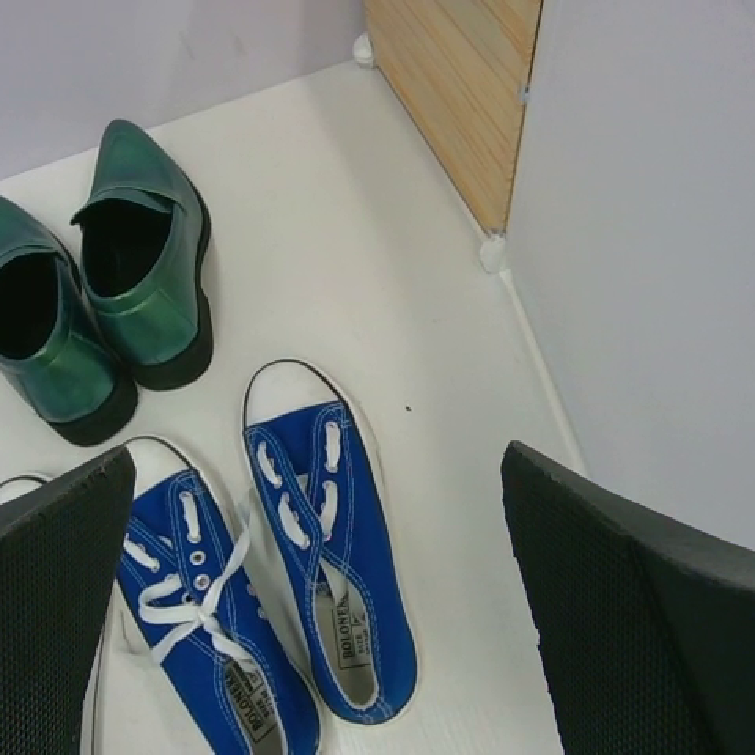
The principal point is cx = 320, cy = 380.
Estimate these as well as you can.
How many cm is the blue canvas sneaker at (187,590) from the camera along each axis? The axes are x forward, y left, z up; give signed x, y, z.
37.2, 8.0, -12.7

What is the position of the shoe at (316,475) in cm, measured from the camera along the axes x forward, y left, z up?
39.9, 0.2, -6.2

